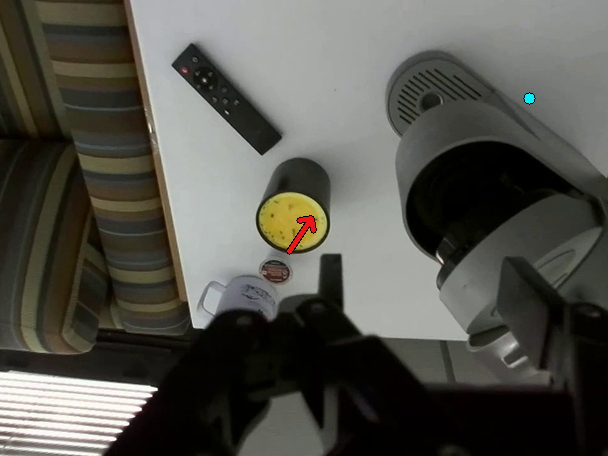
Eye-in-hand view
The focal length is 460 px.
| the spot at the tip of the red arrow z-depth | 569 mm. |
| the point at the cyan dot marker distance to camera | 565 mm. |
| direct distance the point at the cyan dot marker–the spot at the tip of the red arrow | 313 mm. |
